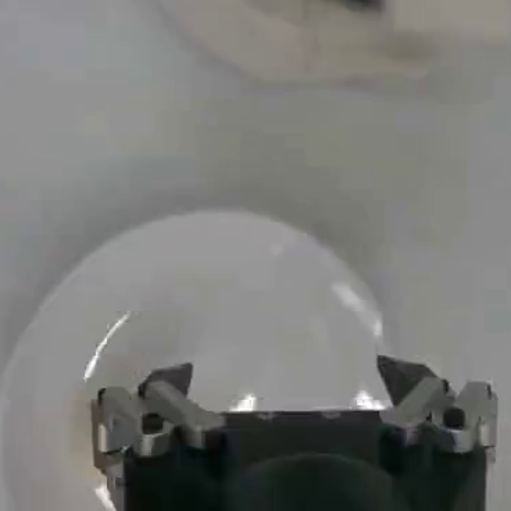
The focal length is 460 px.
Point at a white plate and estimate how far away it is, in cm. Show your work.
Position in the image: (214, 289)
Edges: (1, 413), (357, 279)
Size in pixels = √((357 − 1)² + (413 − 279)²) = 380 px
Real size ≈ 28.2 cm
Distance from the camera = focal length × real size ÷ size in pixels = 460 × 28.2 ÷ 380 = 34.1 cm
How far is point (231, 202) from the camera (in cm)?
37.2
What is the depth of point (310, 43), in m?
0.391
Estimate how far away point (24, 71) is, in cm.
32.7
